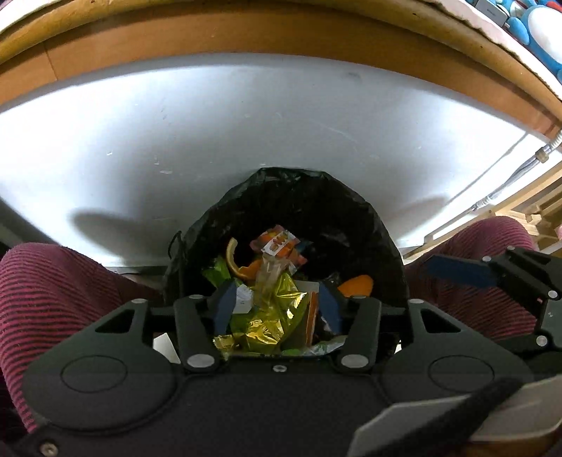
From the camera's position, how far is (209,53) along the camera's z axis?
15.9cm

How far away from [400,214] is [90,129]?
1.718 ft

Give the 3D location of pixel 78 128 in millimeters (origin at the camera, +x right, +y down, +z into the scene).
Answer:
(-196, -92, 188)

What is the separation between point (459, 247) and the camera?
0.31 meters

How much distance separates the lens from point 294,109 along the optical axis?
226 mm

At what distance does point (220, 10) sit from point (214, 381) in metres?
0.17

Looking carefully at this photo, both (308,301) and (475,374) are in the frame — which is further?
(308,301)

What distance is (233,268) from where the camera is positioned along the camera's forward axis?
33.7 cm

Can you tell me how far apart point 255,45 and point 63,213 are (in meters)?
0.39

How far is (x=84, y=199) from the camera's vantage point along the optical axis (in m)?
0.30

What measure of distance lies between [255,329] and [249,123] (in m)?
0.24

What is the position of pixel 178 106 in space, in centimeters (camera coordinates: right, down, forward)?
(-8.8, -10.1, 20.1)

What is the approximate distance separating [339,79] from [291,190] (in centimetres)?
16.6

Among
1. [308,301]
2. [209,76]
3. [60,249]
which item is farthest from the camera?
[308,301]

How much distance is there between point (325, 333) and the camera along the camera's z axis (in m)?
0.33

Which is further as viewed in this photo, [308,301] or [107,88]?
[308,301]

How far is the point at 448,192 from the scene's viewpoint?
42.6 cm

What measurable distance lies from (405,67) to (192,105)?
0.583 feet

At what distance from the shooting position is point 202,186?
1.057 ft

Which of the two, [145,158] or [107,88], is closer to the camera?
[107,88]

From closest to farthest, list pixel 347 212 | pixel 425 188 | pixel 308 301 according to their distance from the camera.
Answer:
pixel 308 301
pixel 347 212
pixel 425 188

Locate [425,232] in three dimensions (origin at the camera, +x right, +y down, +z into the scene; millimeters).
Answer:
(394, 29, 628)

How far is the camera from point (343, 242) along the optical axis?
378mm
